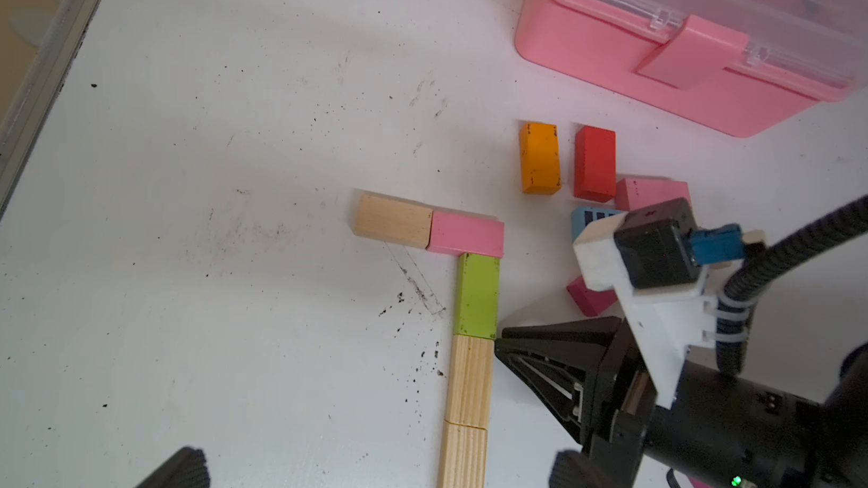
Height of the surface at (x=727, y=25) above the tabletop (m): 0.084
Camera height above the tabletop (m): 0.277
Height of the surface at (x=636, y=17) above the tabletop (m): 0.071
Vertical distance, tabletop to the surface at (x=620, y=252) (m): 0.128
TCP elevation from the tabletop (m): 0.173
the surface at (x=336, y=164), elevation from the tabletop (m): 0.000
